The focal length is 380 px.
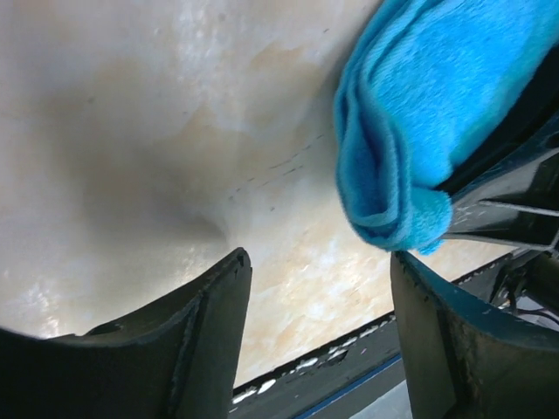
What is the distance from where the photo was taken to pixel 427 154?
172 millimetres

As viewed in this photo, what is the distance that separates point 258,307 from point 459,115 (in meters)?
0.136

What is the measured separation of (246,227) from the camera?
158mm

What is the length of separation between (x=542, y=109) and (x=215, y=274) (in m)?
0.184

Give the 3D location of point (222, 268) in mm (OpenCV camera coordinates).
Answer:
(-18, 19, 121)

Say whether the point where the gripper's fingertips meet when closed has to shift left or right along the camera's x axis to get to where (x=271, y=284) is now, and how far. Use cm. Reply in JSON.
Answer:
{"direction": "left", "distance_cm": 2.0}

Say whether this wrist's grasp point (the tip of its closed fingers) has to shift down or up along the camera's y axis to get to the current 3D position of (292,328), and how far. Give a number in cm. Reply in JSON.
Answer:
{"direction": "down", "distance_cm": 4.9}

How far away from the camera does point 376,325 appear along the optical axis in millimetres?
285

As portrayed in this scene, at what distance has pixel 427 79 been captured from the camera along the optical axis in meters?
0.153

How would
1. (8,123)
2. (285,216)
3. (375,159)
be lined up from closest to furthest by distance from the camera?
1. (8,123)
2. (375,159)
3. (285,216)

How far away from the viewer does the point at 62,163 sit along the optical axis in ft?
0.354

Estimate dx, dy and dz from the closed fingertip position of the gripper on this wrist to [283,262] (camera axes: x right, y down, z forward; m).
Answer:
(-0.014, 0.006, 0.034)

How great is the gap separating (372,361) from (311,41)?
10.68 inches

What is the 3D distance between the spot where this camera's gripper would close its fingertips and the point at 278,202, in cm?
3.0

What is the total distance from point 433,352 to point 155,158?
9.7 cm

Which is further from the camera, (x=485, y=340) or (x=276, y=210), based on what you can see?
(x=276, y=210)

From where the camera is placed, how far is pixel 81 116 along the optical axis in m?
0.104

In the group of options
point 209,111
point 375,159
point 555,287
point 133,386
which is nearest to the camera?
point 133,386

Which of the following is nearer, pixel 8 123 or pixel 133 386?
pixel 133 386

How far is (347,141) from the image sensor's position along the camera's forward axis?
143mm

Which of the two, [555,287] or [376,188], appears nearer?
[376,188]

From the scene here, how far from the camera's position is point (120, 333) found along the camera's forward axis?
73mm

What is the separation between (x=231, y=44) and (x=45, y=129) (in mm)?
55

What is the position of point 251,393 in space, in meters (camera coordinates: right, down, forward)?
(-0.016, 0.110, 0.227)

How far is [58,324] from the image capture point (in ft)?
0.437

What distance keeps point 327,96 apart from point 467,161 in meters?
0.098

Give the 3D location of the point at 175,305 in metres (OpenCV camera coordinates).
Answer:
(-0.025, 0.023, 0.093)
